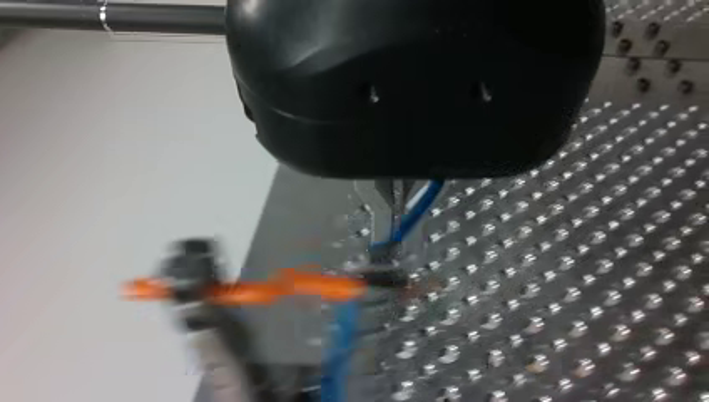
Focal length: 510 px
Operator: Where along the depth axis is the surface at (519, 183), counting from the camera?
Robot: 31.5 cm
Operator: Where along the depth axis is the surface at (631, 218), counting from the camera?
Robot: 29.4 cm
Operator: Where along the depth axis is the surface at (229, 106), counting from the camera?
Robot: 42.4 cm
